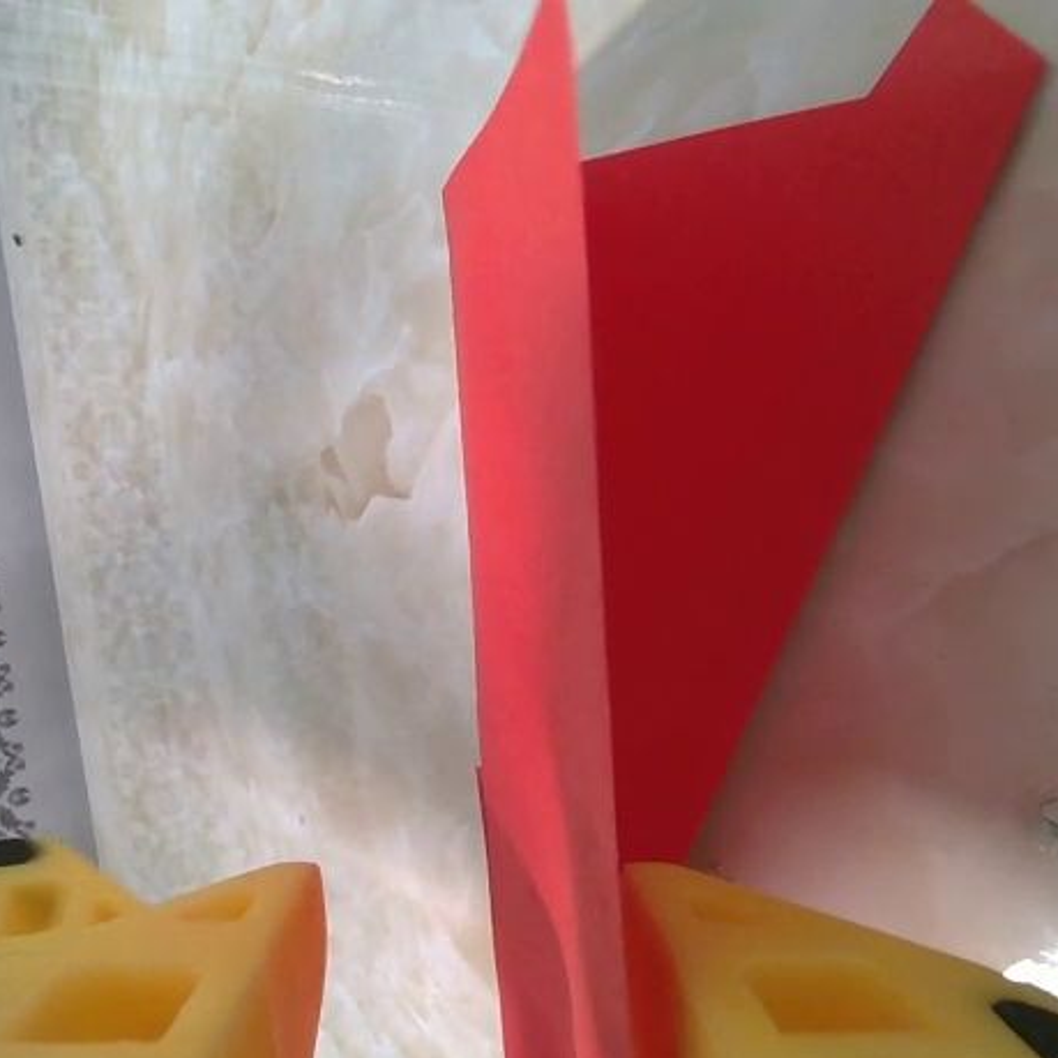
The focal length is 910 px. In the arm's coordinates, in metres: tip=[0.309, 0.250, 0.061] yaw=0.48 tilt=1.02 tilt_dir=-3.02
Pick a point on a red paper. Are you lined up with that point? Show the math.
Red paper: at (757, 293)
Where the gripper would land if it went straight down: (798, 793)
Offset right in the picture ≈ -0.004 m
Offset up in the picture ≈ 0.065 m
Picture right, in the arm's axes = (cos(yaw), sin(yaw)) = (cos(0.48), sin(0.48)) = (0.887, 0.462)
Picture up, in the arm's axes = (-sin(yaw), cos(yaw)) = (-0.462, 0.887)
Move = offset right × picture right + offset up × picture up = -0.004 × (0.887, 0.462) + 0.065 × (-0.462, 0.887) = (-0.034, 0.056) m
New position = tip + move = (0.309, 0.250) + (-0.034, 0.056) = (0.275, 0.306) m
Length of the move = √((-0.034)² + 0.056²) = 0.066 m
Lined up (within 0.02 m)? 0.066 ≥ 0.02, so no
